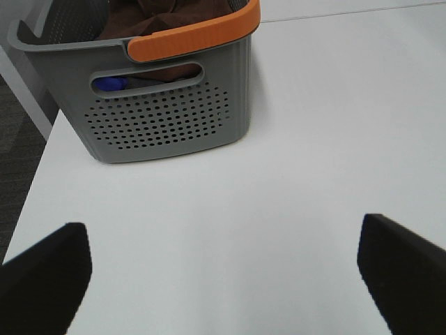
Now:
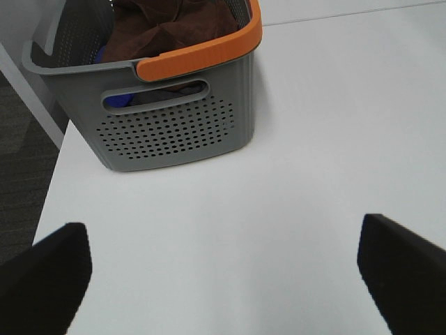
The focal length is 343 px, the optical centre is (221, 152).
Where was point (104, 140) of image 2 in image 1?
[93, 127]
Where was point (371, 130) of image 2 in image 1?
[370, 126]
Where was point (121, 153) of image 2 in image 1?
[110, 143]
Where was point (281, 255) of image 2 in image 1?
[276, 251]
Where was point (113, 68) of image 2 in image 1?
[102, 46]
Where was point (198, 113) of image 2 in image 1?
[191, 100]
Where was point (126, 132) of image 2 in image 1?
[116, 119]
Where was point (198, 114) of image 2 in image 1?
[191, 101]
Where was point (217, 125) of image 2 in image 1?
[211, 115]
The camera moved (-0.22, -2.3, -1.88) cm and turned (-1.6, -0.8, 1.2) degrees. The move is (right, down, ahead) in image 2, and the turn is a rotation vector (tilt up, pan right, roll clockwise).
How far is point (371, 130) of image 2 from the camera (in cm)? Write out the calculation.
Same point in image 1: (370, 126)
Lens distortion: small
Corrected for the turn = (370, 126) rotated by (1.6, 0.8, -1.2) degrees = (375, 113)
Shift in y = 113 - 130 = -17 px
Pixels from centre = 113 - 152 = -39 px
Depth = (focal length * move down - pixels from centre * move ahead) / shift = (343 * (-2.3) - (-39) * (-1.88)) / (-17) = (-788.9 - 73.32) / (-17) = -862.22 / (-17) = 50.7 cm
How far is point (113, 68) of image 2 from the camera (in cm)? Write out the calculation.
Same point in image 1: (102, 46)
Lens distortion: small
Corrected for the turn = (102, 46) rotated by (1.6, 0.8, -1.2) degrees = (104, 38)
Shift in y = 38 - 68 = -30 px
Pixels from centre = 38 - 152 = -114 px
Depth = (focal length * move down - pixels from centre * move ahead) / shift = (343 * (-2.3) - (-114) * (-1.88)) / (-30) = (-788.9 - 214.32) / (-30) = -1003.22 / (-30) = 33.4 cm
